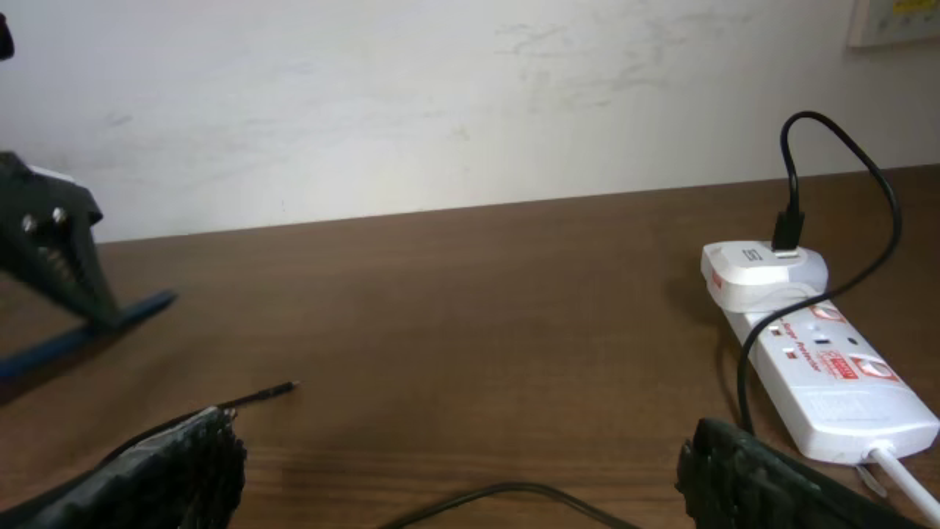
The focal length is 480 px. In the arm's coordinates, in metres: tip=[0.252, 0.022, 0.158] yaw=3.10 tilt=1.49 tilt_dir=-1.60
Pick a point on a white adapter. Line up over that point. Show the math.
White adapter: at (764, 268)
Spot straight below the gripper: below the image
Offset right in the image ≈ 0.182 m
Offset up in the image ≈ 0.209 m
Image right, in the arm's axes = (cos(yaw), sin(yaw)) = (cos(3.10), sin(3.10)) = (-0.999, 0.042)
Image up, in the arm's axes = (-sin(yaw), cos(yaw)) = (-0.042, -0.999)
Move = offset right * image right + offset up * image up = 0.182 * (-0.999, 0.042) + 0.209 * (-0.042, -0.999) = (-0.191, -0.201) m
Target = tip + move = (0.252, 0.022) + (-0.191, -0.201) = (0.061, -0.179) m
Length of the move = sqrt((-0.191)^2 + (-0.201)^2) = 0.277 m
Lined up before the move (within 0.02 m)? 0.277 >= 0.02, so no
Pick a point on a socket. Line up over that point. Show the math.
Socket: at (823, 366)
Spot straight below the gripper: below the image
Offset right in the image ≈ 0.190 m
Offset up in the image ≈ 0.150 m
Image right, in the arm's axes = (cos(yaw), sin(yaw)) = (cos(3.10), sin(3.10)) = (-0.999, 0.042)
Image up, in the arm's axes = (-sin(yaw), cos(yaw)) = (-0.042, -0.999)
Move = offset right * image right + offset up * image up = 0.190 * (-0.999, 0.042) + 0.150 * (-0.042, -0.999) = (-0.196, -0.142) m
Target = tip + move = (0.252, 0.022) + (-0.196, -0.142) = (0.056, -0.120) m
Length of the move = sqrt((-0.196)^2 + (-0.142)^2) = 0.242 m
Lined up before the move (within 0.02 m)? 0.242 >= 0.02, so no
